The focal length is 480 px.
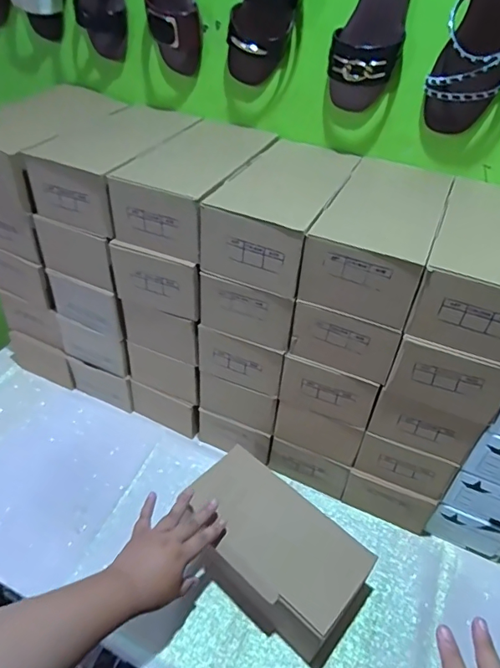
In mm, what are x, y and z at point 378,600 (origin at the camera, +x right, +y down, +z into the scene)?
(196, 408, 728)

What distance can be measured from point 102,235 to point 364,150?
1.389 ft

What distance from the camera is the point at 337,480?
82.0cm

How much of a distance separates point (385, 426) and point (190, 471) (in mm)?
378

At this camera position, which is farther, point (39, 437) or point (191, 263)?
point (39, 437)

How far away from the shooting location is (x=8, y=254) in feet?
2.67

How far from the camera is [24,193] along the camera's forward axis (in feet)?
2.36

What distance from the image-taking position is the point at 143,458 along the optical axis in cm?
88.7

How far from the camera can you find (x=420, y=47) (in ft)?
2.06

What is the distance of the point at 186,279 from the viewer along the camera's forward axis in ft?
2.23

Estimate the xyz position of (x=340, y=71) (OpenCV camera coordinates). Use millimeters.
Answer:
(123, -355, 646)

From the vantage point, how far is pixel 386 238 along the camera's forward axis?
566 millimetres

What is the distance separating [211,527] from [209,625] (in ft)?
0.51

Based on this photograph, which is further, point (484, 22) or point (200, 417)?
point (200, 417)

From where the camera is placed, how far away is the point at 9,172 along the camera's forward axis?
694 mm

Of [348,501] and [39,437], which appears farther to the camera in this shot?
[39,437]

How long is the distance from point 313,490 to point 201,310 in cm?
39.8

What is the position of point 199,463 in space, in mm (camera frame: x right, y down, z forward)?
(-95, 242, 894)

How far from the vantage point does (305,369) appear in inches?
27.28

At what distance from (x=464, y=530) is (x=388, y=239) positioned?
50.9cm

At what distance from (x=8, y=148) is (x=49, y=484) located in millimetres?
553

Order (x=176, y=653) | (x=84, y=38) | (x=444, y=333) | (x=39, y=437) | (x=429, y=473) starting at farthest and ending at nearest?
1. (x=39, y=437)
2. (x=84, y=38)
3. (x=429, y=473)
4. (x=176, y=653)
5. (x=444, y=333)

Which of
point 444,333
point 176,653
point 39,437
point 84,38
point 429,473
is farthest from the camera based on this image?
point 39,437
